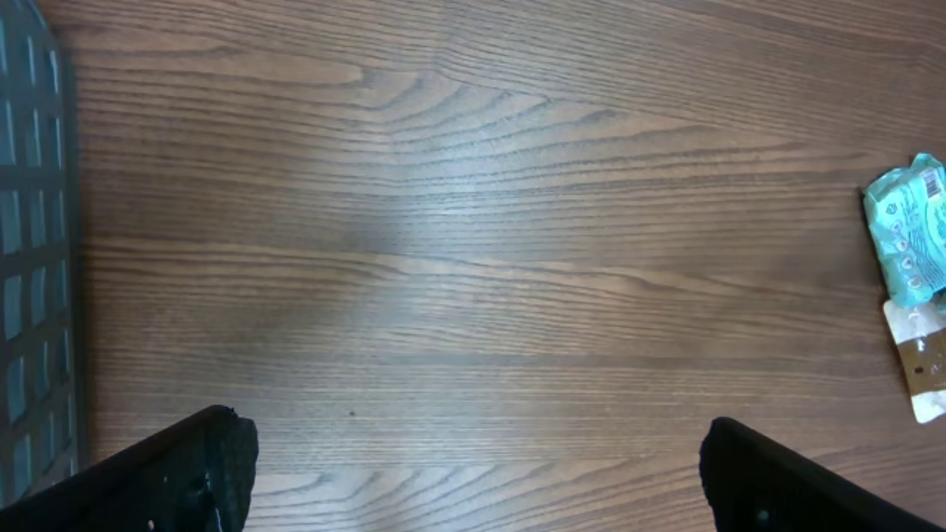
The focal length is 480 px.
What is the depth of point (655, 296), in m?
0.392
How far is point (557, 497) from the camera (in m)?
0.399
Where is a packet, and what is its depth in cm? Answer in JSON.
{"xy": [905, 206], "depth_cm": 41.9}
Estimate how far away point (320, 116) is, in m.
0.309
